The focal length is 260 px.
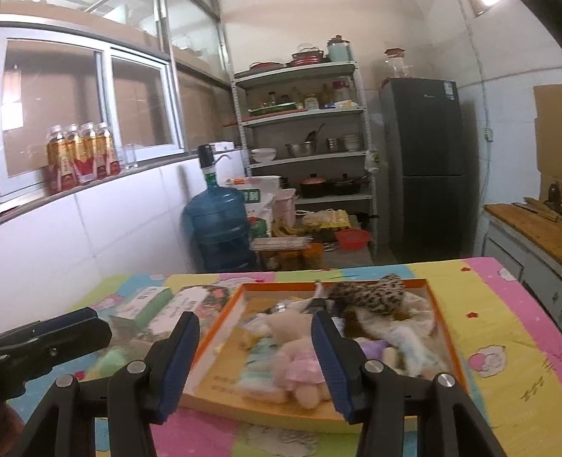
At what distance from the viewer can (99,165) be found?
0.62 metres

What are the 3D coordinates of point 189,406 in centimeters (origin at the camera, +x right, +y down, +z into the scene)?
(-9.5, 19.0, 21.6)

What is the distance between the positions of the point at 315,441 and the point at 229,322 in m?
0.22

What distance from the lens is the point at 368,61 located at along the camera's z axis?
1.92 m

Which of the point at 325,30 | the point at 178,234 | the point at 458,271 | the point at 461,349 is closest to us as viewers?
the point at 461,349

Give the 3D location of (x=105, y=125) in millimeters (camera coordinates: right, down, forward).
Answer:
(-559, -353, 652)

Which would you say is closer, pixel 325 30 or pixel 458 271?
pixel 458 271

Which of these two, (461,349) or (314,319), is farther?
(461,349)

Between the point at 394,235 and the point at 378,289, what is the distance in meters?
2.00

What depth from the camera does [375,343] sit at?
0.799ft

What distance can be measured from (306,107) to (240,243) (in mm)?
1496

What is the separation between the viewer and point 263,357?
0.26m

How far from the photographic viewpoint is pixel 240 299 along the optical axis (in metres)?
0.40

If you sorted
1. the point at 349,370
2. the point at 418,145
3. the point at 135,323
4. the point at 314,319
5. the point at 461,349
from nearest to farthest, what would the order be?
the point at 349,370
the point at 314,319
the point at 461,349
the point at 135,323
the point at 418,145

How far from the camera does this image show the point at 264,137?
7.425 feet

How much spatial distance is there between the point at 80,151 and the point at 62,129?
3.56 inches

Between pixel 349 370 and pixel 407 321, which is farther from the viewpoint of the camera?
pixel 407 321

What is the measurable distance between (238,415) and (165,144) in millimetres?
1295

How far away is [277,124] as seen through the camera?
2.20m

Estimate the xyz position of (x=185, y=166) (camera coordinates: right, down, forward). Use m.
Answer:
(-0.452, -0.304, 1.153)

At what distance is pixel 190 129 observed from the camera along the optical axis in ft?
5.01

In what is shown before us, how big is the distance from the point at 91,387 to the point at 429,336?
0.34m

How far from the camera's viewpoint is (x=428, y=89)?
142.2cm
